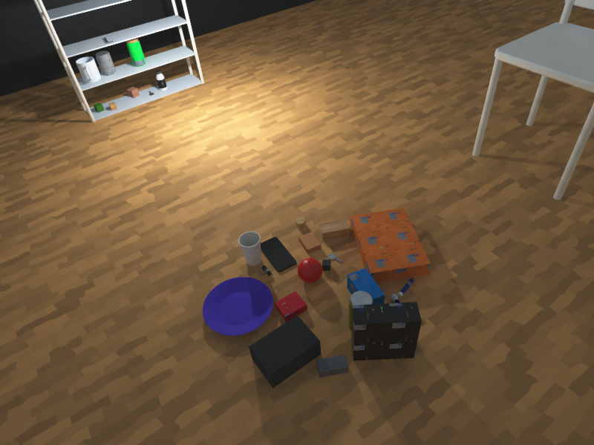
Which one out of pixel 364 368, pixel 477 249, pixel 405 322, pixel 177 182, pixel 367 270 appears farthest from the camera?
pixel 177 182

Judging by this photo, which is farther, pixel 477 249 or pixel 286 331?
pixel 477 249

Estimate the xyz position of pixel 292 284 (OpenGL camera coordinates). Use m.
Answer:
(-0.016, -0.208, -1.454)

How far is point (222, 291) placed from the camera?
4.720ft

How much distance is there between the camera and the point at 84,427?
1156mm

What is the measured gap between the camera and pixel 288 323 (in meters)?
1.256

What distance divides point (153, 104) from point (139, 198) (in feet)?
2.809

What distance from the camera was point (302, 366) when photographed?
48.44 inches

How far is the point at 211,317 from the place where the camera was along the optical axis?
136.4 cm

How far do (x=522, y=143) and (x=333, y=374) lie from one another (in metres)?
1.401

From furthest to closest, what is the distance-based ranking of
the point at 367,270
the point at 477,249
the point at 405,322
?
1. the point at 477,249
2. the point at 367,270
3. the point at 405,322

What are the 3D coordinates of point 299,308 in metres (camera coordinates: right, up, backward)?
(0.008, -0.269, -1.346)

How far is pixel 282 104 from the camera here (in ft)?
7.750

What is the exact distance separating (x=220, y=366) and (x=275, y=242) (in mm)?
503

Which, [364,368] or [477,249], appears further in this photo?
[477,249]

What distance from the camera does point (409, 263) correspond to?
4.623 feet

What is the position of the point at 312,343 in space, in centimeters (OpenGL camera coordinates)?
(4.4, -33.6, -120.4)

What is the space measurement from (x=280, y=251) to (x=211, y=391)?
53.8cm

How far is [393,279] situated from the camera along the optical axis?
4.690ft

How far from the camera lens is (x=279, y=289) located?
56.78 inches

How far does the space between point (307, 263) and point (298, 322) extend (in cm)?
22.5

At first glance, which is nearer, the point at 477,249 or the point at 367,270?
the point at 367,270

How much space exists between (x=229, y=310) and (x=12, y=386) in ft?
2.147
